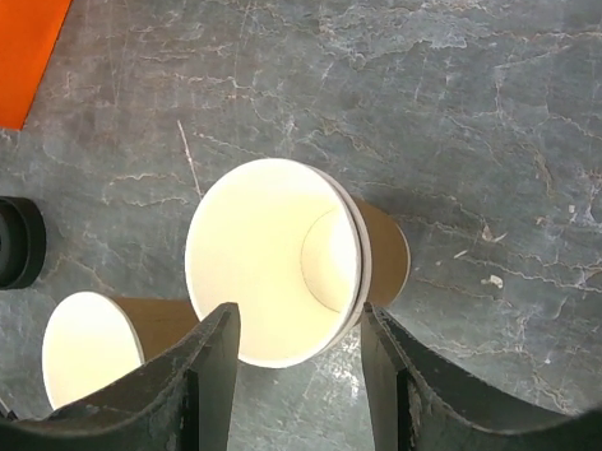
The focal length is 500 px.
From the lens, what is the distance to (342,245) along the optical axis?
0.295m

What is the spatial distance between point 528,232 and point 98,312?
0.239m

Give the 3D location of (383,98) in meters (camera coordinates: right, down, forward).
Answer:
(0.049, -0.075, 0.299)

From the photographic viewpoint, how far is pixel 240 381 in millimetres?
343

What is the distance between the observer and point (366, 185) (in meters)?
0.302

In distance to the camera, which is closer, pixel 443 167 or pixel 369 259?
pixel 369 259

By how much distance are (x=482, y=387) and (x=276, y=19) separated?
311 millimetres

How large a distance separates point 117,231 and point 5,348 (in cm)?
20.1

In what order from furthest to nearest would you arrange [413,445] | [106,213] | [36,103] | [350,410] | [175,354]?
[36,103] → [106,213] → [350,410] → [175,354] → [413,445]

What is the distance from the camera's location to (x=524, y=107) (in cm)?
25.9

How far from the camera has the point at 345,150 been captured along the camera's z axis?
31.0 centimetres

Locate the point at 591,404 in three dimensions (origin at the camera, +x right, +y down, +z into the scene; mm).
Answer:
(141, 87, 235)

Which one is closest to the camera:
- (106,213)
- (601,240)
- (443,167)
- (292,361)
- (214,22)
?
(292,361)

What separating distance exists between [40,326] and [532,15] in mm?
465

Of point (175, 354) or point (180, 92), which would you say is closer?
point (175, 354)

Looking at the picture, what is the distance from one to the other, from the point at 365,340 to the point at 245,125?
0.795 feet

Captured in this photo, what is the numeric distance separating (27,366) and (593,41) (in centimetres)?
51.7

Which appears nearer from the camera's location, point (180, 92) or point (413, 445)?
point (413, 445)

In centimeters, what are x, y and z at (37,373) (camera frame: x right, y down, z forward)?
(-24.8, 14.0, 46.3)

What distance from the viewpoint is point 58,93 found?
46.4 cm

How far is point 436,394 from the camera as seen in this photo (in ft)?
0.264

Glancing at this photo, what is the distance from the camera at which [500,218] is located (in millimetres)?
262

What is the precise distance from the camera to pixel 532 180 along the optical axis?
25.5cm
